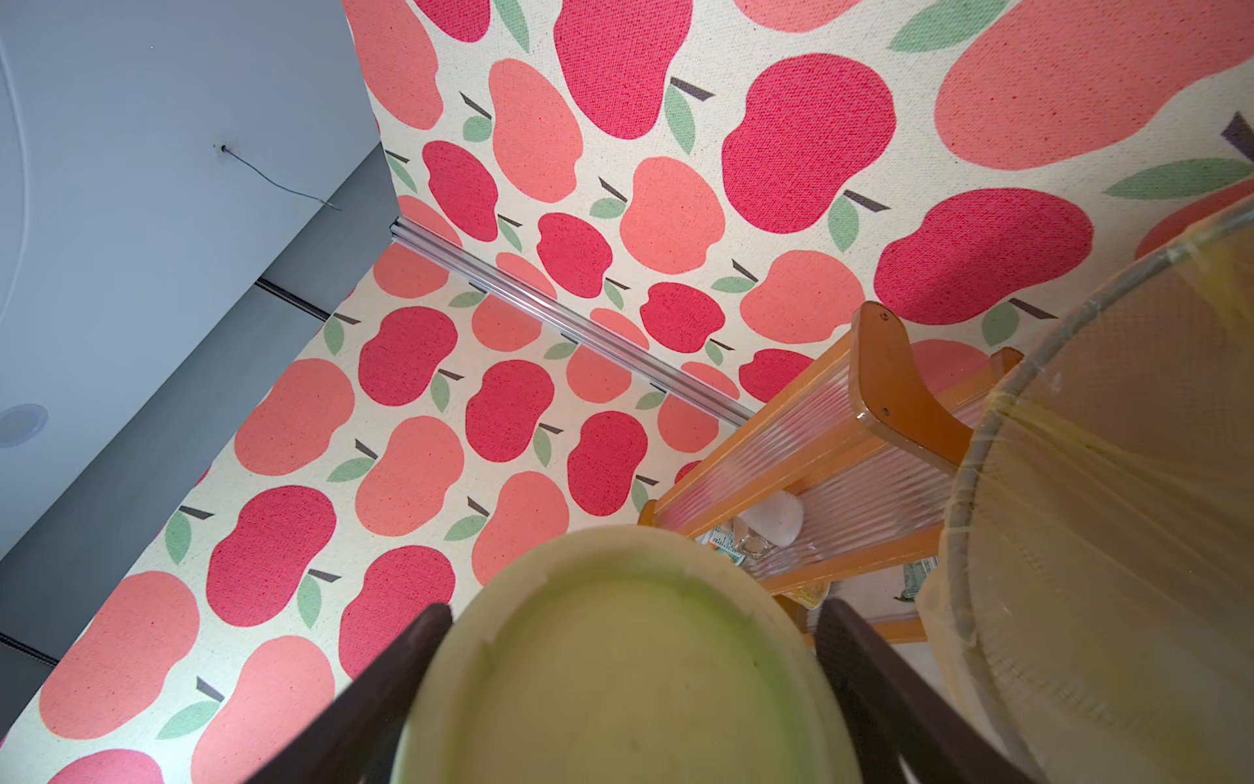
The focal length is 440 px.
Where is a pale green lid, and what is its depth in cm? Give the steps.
Location: (624, 662)
Edges: (436, 655), (812, 655)
Apparent size = 812 - 436 = 376 px
Actual size ≈ 7.1 cm
Depth = focal length × actual size / apparent size = 440 × 7.1 / 376 = 8.3 cm
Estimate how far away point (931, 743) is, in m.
0.061
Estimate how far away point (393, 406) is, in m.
0.767
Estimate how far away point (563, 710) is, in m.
0.080
